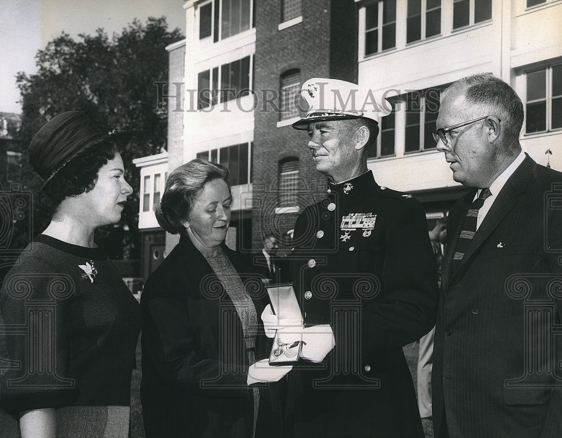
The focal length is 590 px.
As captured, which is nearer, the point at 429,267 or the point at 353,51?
the point at 429,267

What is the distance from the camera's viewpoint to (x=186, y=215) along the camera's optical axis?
3129 mm

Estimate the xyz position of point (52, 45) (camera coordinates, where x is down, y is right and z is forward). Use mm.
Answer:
(-977, -1287, 3378)

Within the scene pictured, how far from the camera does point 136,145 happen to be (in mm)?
3236

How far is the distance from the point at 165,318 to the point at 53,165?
0.92m

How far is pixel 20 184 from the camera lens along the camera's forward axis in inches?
126

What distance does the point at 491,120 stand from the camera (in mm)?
2821

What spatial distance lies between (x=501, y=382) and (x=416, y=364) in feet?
4.56

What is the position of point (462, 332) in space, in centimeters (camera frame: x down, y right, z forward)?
(52, 83, 271)

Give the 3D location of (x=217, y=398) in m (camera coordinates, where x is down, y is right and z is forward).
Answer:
(0.89, -0.31, 2.95)

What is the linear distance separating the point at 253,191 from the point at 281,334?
2.78 feet

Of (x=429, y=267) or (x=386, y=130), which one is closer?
(x=429, y=267)

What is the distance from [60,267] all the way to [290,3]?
1.86m

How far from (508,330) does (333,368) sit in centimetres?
84

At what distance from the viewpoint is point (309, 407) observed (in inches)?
114

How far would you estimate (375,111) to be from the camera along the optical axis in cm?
311

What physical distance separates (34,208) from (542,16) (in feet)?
9.61

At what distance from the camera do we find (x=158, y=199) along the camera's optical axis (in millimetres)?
3230

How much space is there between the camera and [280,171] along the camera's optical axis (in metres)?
3.34

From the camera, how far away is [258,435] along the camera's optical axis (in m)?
2.99
